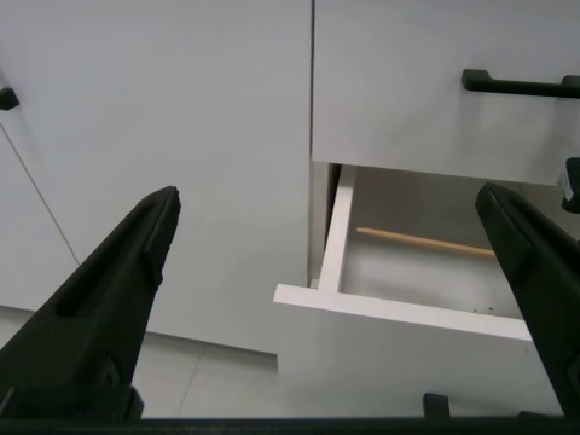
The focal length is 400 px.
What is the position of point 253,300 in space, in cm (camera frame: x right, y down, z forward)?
(-5.5, 12.4, 59.3)

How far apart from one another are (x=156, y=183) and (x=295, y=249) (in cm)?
18.9

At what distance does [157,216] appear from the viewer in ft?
0.374

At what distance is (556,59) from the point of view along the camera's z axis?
0.314 meters

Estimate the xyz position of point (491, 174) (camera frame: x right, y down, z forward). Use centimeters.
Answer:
(20.3, -4.3, 39.0)

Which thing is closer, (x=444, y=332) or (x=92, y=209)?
(x=444, y=332)

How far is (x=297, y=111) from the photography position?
1.266ft

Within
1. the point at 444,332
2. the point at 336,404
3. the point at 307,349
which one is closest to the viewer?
the point at 444,332

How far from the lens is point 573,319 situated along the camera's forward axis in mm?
84

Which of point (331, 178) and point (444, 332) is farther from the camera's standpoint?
point (331, 178)

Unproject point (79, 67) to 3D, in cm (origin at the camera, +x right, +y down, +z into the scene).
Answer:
(-21.2, -15.1, 40.4)

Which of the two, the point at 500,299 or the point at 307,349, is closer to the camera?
the point at 307,349

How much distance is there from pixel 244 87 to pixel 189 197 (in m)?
0.167

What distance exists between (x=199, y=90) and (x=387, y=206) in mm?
338

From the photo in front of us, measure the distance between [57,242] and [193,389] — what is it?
35.2 centimetres

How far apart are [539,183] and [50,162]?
55.9 centimetres

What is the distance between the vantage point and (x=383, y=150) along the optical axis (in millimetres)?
396

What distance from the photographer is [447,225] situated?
57.7cm

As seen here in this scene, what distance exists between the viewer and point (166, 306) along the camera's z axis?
0.652 metres

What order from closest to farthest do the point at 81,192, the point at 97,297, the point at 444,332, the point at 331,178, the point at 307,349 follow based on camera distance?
the point at 97,297, the point at 444,332, the point at 307,349, the point at 331,178, the point at 81,192

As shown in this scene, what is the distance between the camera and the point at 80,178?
504 mm

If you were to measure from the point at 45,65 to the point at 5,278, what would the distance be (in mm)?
462

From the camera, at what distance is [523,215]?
0.109 metres
